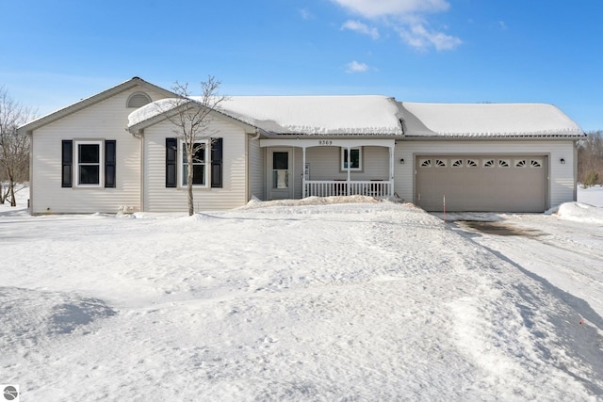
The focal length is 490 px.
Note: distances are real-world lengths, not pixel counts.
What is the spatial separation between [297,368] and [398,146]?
1722cm

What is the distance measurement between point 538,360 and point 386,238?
5790mm

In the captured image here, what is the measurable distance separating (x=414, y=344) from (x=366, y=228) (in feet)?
22.0

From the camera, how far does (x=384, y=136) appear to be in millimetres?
18500

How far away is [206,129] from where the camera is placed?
1678 cm

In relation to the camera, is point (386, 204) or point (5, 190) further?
point (5, 190)

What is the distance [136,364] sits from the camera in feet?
12.4

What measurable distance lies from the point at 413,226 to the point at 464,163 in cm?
971

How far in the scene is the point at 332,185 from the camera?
19.0m

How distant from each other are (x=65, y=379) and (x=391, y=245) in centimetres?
666

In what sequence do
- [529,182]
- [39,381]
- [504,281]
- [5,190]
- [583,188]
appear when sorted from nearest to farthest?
[39,381] < [504,281] < [529,182] < [5,190] < [583,188]

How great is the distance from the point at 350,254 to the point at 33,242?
6550mm

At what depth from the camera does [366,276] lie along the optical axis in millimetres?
7008

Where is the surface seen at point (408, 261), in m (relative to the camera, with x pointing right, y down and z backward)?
(1.73, 0.97, -7.91)

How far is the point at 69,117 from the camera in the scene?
17.6m

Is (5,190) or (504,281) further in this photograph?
(5,190)

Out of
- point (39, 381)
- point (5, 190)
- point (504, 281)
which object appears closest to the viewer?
point (39, 381)

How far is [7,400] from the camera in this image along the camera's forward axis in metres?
3.33

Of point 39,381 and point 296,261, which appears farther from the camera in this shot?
point 296,261

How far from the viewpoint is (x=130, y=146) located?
17594mm

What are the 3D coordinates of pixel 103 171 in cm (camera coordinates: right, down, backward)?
(-713, -105, -1759)

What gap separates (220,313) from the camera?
5.14 m

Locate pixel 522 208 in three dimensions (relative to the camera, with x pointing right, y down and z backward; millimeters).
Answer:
(9154, 312, -20266)
